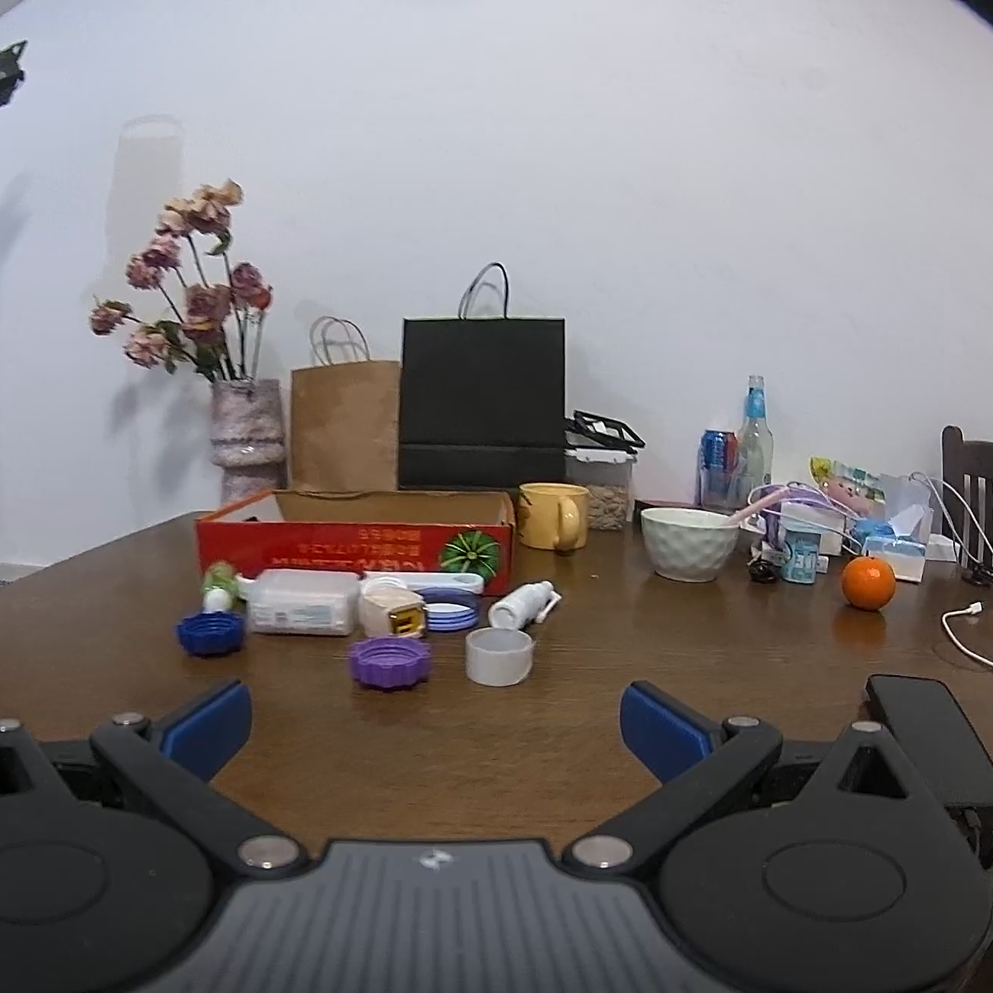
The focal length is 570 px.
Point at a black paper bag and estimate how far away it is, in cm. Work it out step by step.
Location: (483, 402)
Edges: (401, 375), (564, 375)
Size in the image = 564 - 401 = 163 px
True size ≈ 24.8 cm
Depth = focal length × true size / size in the image = 570 × 24.8 / 163 = 86.7 cm
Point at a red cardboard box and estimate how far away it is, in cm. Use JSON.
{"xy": [354, 547], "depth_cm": 55.2}
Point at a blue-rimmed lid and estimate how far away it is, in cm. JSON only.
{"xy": [453, 613], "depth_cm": 46.6}
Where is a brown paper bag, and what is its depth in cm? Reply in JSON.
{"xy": [346, 425], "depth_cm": 91.7}
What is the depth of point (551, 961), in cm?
4.0
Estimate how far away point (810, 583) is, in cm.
57.4
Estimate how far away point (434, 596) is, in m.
0.52
